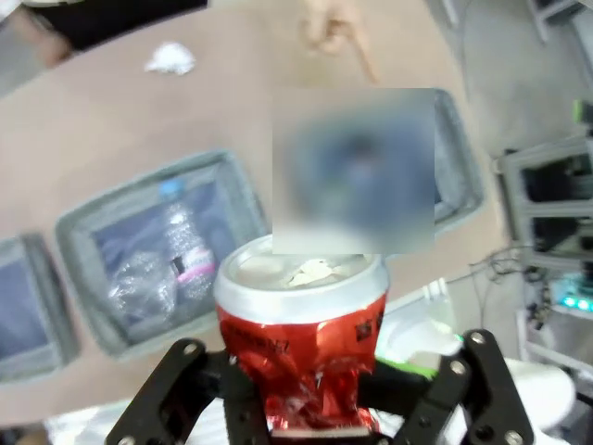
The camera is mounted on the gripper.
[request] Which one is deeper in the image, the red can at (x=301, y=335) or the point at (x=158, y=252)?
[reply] The point at (x=158, y=252).
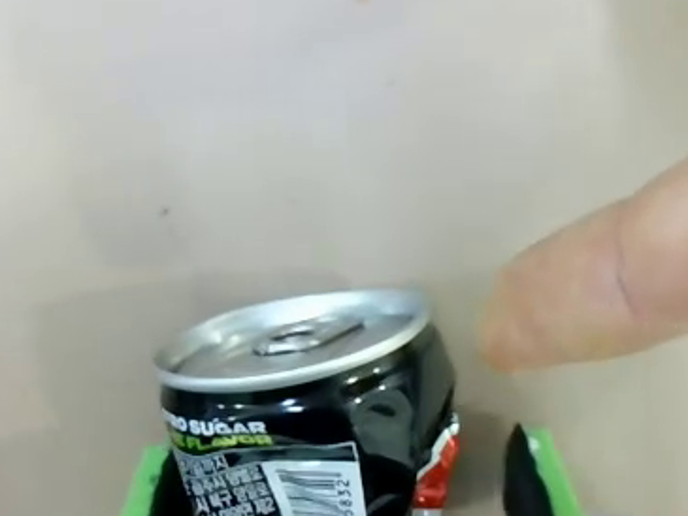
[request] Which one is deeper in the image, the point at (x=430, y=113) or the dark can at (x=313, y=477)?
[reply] The point at (x=430, y=113).
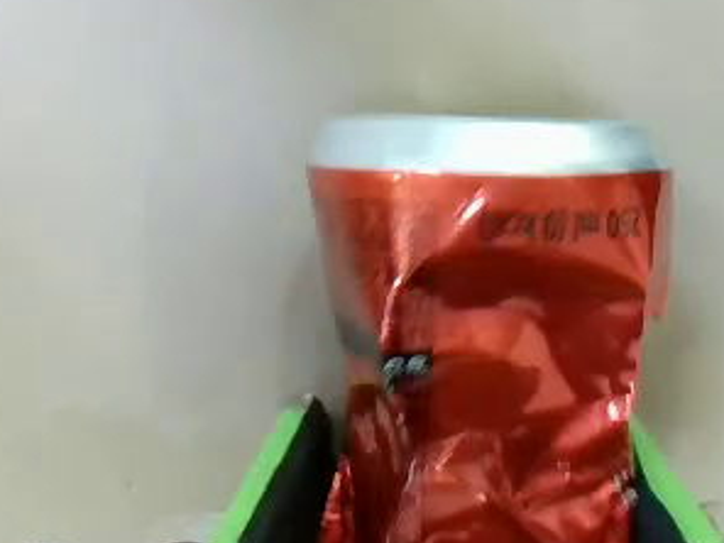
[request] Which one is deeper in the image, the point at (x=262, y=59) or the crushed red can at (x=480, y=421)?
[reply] The point at (x=262, y=59).
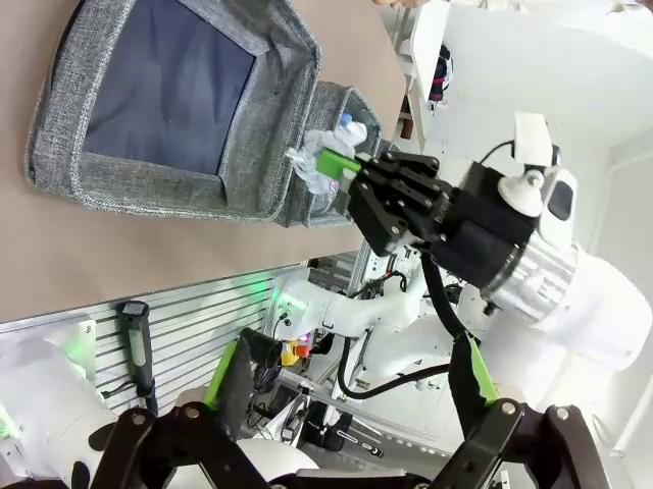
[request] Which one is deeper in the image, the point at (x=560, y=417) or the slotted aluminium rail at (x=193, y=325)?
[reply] The slotted aluminium rail at (x=193, y=325).
